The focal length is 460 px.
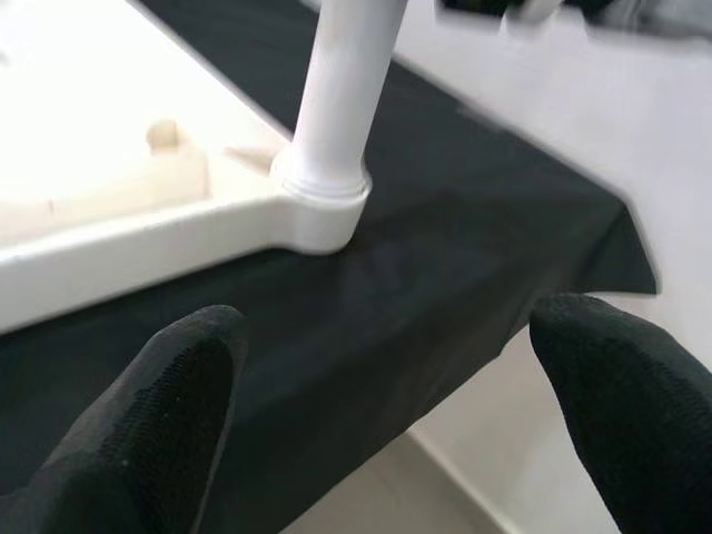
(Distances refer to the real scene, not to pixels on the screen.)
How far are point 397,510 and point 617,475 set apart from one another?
0.864m

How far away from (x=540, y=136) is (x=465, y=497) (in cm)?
67.2

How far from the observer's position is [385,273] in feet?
0.877

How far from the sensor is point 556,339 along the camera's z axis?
3.51 inches

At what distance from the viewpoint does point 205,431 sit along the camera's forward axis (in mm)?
75

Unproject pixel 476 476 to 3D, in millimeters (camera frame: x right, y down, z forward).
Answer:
(207, 377, 800)

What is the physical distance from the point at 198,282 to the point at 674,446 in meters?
0.201

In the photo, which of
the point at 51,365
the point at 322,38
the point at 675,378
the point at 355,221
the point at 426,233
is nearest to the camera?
the point at 675,378

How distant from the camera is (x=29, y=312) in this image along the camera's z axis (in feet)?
0.582

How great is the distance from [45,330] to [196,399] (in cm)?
14.7

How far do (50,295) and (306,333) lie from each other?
0.107m

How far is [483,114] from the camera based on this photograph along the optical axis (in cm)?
53.5

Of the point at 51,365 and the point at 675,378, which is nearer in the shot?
the point at 675,378

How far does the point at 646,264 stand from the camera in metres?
0.473

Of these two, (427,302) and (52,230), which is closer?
(52,230)

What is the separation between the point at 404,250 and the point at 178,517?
23.5 cm

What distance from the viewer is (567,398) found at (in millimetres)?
85

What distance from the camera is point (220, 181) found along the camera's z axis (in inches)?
9.65

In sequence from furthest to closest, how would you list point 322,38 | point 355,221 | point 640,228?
1. point 640,228
2. point 355,221
3. point 322,38

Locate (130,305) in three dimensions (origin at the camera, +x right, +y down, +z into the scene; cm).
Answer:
(-10.2, 1.8, 20.1)

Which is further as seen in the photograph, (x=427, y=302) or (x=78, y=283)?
(x=427, y=302)

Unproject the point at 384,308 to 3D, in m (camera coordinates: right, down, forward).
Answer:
(0.013, 0.024, 0.247)

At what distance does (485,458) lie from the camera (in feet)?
2.559
